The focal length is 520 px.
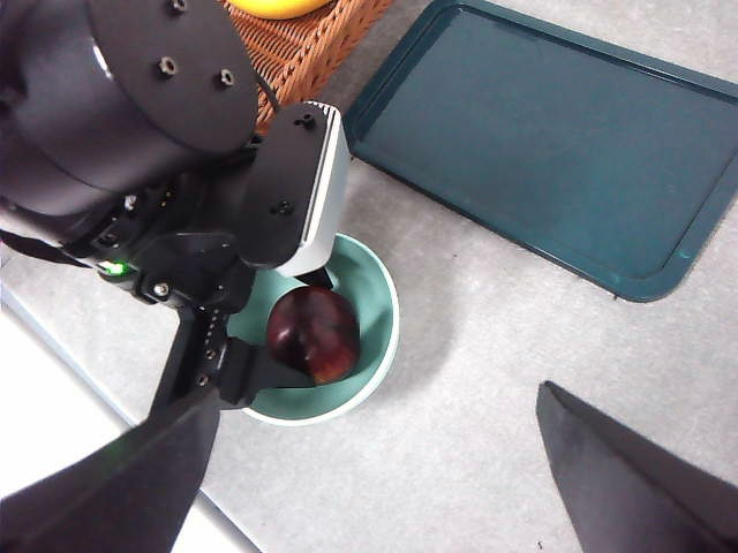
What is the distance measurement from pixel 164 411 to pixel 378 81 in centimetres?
36.9

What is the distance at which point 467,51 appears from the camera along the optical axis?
0.412 m

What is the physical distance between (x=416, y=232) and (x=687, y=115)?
19.5 centimetres

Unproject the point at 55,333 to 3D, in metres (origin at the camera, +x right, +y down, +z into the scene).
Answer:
(-0.263, 0.048, 0.426)

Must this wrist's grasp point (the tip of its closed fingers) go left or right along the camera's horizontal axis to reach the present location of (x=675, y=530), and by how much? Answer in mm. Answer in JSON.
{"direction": "right", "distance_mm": 41}

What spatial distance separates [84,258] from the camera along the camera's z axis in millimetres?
193

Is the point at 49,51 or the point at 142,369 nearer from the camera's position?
the point at 49,51

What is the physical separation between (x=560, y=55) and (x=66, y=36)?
351mm

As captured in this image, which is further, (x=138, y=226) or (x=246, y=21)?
(x=246, y=21)

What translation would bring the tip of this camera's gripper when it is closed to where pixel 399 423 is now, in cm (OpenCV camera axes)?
(1.3, 6.5, 20.7)

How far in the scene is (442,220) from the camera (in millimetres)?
371

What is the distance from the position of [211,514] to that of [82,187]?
263 millimetres

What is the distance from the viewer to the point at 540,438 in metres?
0.307

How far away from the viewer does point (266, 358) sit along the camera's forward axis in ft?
0.898

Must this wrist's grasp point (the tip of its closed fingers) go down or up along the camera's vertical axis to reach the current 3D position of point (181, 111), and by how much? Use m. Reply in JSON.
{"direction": "up", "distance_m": 0.076}

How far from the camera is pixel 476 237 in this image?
1.180 feet

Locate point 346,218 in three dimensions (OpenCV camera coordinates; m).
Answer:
(-0.024, -0.043, 0.392)

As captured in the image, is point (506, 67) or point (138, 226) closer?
point (138, 226)

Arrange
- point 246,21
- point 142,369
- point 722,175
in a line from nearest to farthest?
point 722,175 → point 142,369 → point 246,21

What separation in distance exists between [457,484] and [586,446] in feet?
0.760

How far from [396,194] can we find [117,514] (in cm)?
32.6

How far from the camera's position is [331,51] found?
407 millimetres

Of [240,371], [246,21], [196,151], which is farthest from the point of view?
[246,21]

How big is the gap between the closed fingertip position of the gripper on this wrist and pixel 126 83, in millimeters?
102

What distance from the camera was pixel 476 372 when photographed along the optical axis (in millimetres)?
329

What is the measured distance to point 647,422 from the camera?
295 mm

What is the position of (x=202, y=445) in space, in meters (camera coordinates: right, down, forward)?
(-0.037, 0.036, 0.111)
